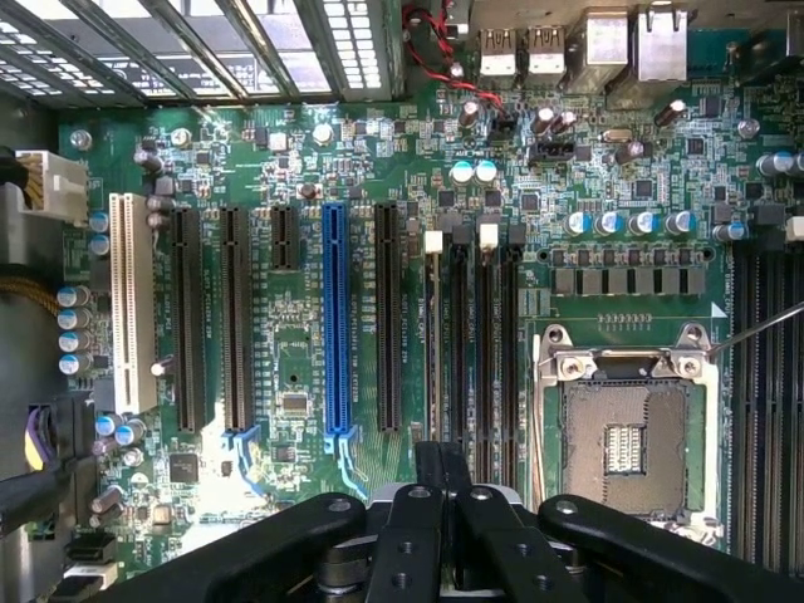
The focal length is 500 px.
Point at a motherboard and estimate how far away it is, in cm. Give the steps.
Location: (344, 285)
Opposite edges: (64, 321), (732, 289)
Size in pixels = √((732 - 64)² + (321 - 289)²) = 669 px
Physical size ≈ 26.9 cm
Distance = focal length · physical size / size in pixels = 500 · 26.9 / 669 = 20.1 cm
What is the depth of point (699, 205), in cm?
19.7
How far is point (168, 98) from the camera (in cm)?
19.5
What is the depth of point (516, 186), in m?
0.199
